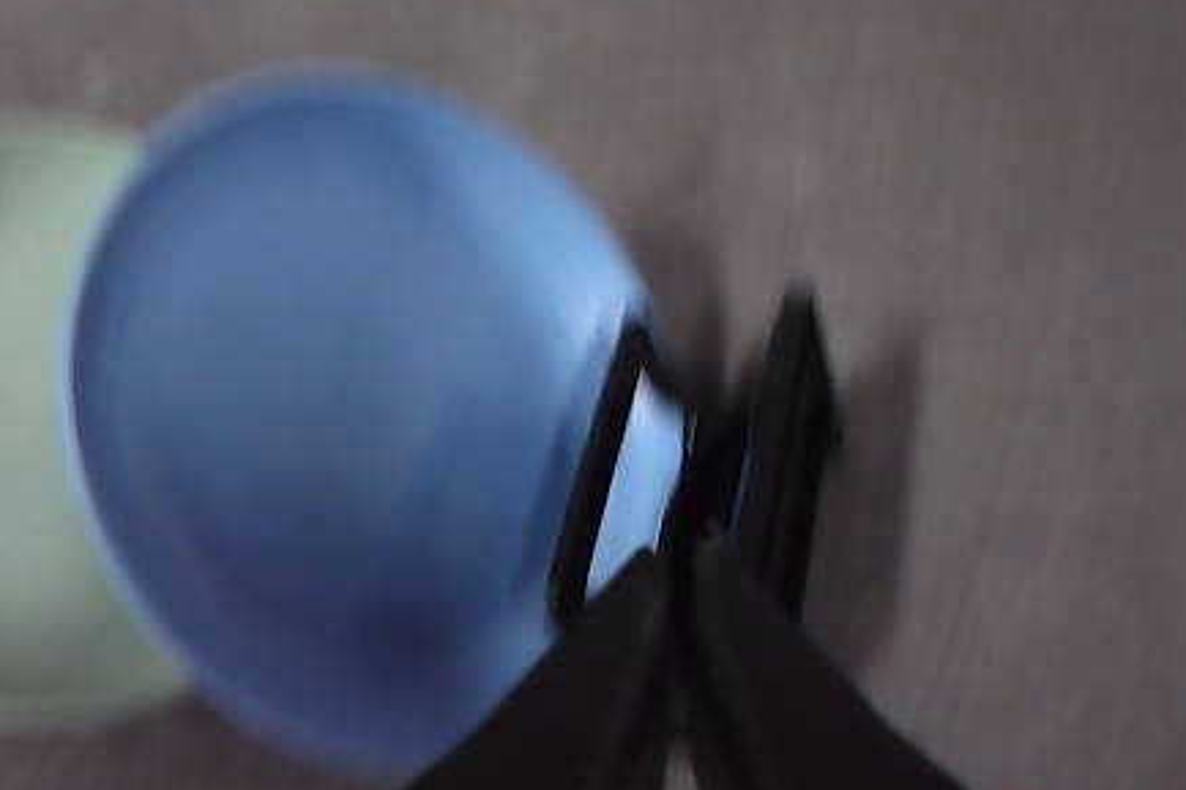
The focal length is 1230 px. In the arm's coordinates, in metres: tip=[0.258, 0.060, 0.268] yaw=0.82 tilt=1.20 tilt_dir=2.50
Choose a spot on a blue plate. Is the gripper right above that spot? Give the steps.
Blue plate: at (340, 408)
Spot straight below the gripper: below the image
Gap right in the image ≈ -0.137 m
Gap up in the image ≈ 0.167 m
Image right, in the arm's axes = (cos(yaw), sin(yaw)) = (cos(0.82), sin(0.82)) = (0.682, 0.731)
Image up, in the arm's axes = (-sin(yaw), cos(yaw)) = (-0.731, 0.682)
Move = gap right · image right + gap up · image up = -0.137 · (0.682, 0.731) + 0.167 · (-0.731, 0.682) = (-0.216, 0.014) m
New position = tip + move = (0.258, 0.060) + (-0.216, 0.014) = (0.042, 0.074) m
Length of the move = √((-0.216)² + 0.014²) = 0.216 m
Lined up (within 0.02 m)? 0.216 ≥ 0.02, so no
